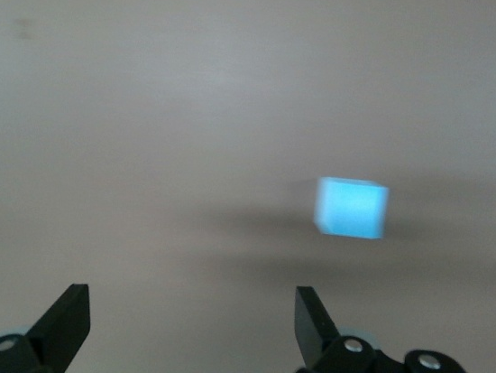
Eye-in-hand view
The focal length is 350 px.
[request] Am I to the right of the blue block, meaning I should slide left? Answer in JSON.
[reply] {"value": false}
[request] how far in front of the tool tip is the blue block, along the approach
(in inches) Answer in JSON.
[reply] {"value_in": 8.9}
